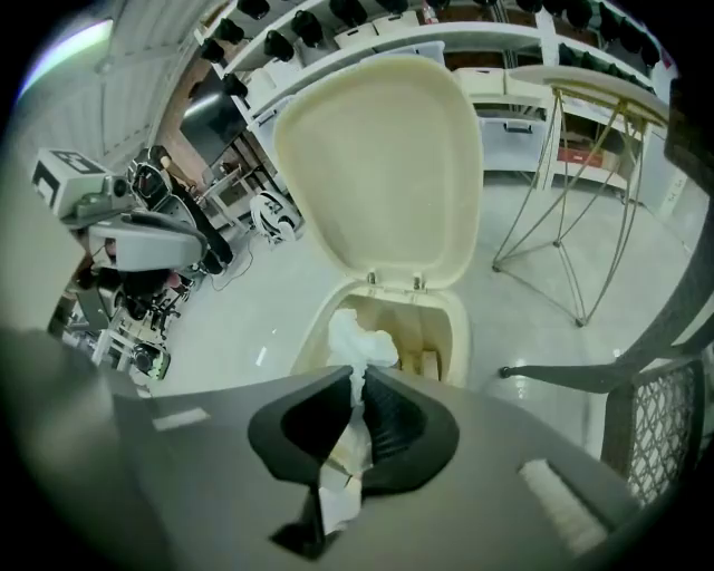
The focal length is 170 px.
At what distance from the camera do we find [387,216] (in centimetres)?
16.8

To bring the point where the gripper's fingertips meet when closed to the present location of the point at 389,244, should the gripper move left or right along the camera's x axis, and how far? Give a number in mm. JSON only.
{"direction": "right", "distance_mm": 41}

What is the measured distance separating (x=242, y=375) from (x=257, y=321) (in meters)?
0.325

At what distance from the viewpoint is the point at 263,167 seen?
4.903 ft

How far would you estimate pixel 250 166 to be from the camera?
159.4 cm

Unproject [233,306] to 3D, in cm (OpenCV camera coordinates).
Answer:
(-99.5, 15.7, 111.7)

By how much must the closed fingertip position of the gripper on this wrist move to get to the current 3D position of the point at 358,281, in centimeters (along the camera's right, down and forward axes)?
(0.2, -6.0, 15.3)

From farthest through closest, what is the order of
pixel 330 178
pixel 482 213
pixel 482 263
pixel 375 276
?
pixel 482 213 > pixel 482 263 > pixel 375 276 > pixel 330 178

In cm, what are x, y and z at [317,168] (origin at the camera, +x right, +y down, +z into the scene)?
(-4.5, -11.8, 14.6)

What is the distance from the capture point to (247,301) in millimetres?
1078

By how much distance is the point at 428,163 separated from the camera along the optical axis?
109 mm

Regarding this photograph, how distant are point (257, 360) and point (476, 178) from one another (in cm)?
104.0

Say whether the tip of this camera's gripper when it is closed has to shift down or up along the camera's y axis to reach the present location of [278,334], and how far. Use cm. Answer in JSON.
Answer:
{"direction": "down", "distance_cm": 20.0}

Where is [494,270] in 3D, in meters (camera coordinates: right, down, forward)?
(0.551, -0.065, 0.591)

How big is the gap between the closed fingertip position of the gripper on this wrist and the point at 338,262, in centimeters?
16.5

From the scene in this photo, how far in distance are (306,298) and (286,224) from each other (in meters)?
0.722

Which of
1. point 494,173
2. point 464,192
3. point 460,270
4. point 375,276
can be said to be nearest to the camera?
point 464,192

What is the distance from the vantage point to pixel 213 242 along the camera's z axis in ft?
4.611

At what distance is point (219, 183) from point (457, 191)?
2.754 m

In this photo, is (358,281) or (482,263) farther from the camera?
(482,263)

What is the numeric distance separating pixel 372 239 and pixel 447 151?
0.124m

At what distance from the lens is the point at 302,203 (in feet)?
0.598

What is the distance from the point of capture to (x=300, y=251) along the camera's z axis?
3.836 ft

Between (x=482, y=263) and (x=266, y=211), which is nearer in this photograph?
(x=482, y=263)

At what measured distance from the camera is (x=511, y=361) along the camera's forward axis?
397 mm

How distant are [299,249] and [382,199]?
3.806 ft
